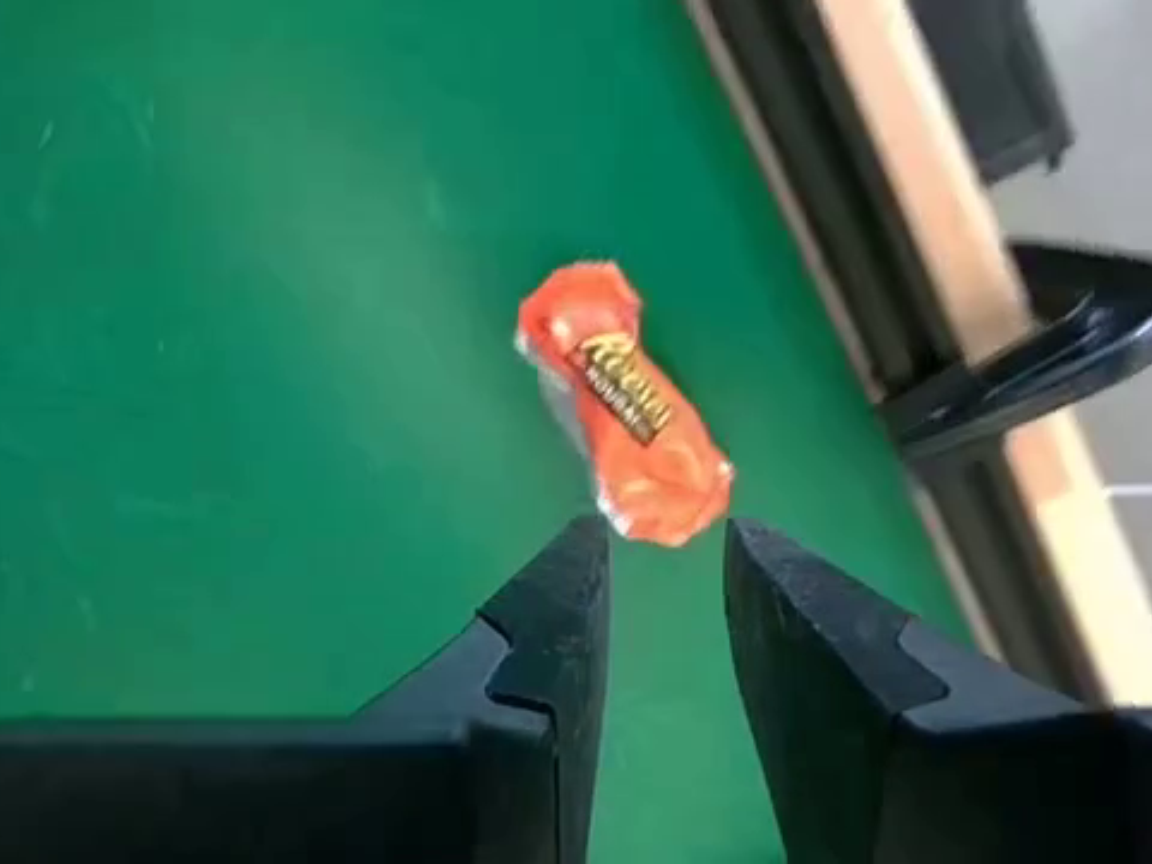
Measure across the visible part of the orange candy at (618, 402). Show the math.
Real size ≈ 7.5 cm
Endpoints: (550, 279), (692, 535)
Apparent size = √((692 - 550)² + (535 - 279)²) = 293 px
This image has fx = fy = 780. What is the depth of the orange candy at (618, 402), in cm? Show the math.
Depth = focal length × real size / apparent size = 780 × 7.5 / 293 = 20.0 cm
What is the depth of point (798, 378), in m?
0.214
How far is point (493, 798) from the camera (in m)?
0.041
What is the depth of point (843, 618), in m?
0.074
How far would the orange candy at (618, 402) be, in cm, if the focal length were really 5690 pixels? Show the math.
Depth = focal length × real size / apparent size = 5690 × 7.5 / 293 = 145.6 cm
